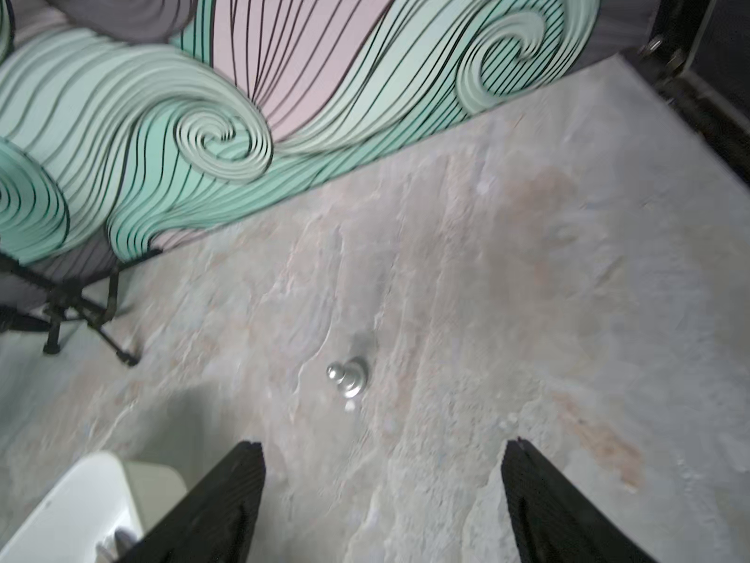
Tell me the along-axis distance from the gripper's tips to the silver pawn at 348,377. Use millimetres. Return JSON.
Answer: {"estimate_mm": 129}
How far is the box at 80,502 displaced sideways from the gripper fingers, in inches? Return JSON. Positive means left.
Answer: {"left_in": 10.4}
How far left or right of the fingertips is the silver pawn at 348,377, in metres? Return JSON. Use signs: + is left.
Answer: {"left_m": 0.024}
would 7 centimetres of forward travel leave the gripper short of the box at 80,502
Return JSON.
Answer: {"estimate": true}
